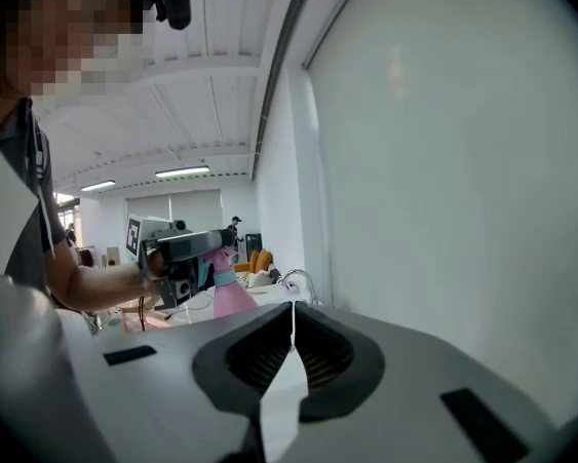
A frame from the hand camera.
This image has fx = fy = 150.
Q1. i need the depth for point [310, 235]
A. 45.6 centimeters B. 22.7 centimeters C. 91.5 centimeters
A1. C.

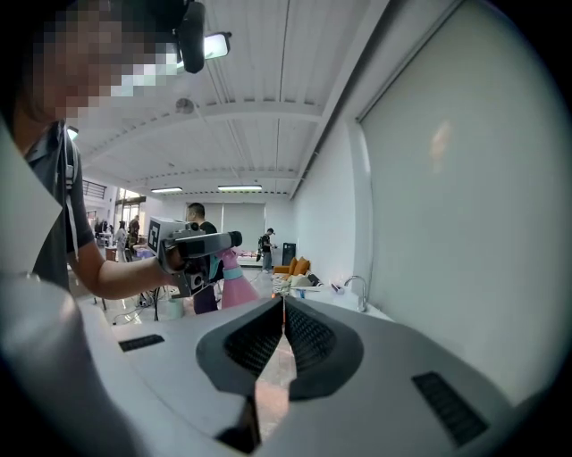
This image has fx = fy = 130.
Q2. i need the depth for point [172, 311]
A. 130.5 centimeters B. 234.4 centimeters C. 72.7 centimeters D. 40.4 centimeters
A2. A.

